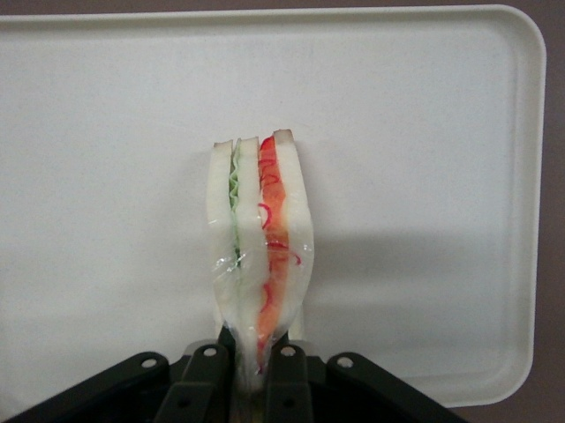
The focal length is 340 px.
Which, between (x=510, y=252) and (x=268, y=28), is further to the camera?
(x=510, y=252)

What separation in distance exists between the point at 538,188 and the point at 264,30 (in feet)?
0.684

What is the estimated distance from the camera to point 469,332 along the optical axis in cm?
24.2

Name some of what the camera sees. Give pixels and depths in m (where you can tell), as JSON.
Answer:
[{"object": "sandwich", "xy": [259, 246], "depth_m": 0.143}, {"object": "tray", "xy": [441, 131]}]

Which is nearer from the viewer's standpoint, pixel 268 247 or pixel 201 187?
pixel 268 247

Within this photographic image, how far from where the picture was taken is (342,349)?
23.8cm

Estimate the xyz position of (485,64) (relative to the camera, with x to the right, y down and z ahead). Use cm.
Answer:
(13.1, -9.9, 22.2)

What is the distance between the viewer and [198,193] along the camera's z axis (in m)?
0.223

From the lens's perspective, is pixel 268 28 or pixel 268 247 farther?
pixel 268 28

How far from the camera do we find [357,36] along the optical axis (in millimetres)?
216

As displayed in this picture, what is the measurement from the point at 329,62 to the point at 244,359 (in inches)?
7.15

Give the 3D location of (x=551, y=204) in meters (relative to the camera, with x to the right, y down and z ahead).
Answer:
(0.185, -0.008, 0.236)

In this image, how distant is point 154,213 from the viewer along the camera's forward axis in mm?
223

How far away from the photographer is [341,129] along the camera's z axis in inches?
8.74

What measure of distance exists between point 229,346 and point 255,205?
0.196ft

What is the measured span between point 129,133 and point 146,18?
69 millimetres

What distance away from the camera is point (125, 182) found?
8.65 inches

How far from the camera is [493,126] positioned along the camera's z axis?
8.93 inches
